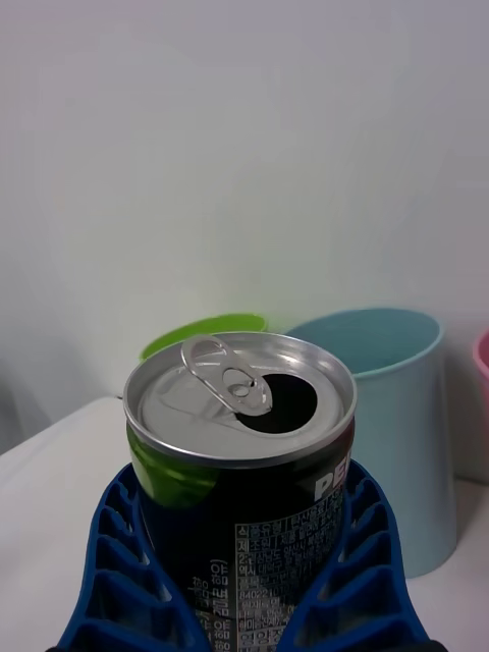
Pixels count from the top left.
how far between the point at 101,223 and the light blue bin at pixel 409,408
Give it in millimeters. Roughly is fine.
603 mm
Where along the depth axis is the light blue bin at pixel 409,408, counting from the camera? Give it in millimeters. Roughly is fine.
323 mm
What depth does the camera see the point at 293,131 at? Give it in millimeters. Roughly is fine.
430 mm
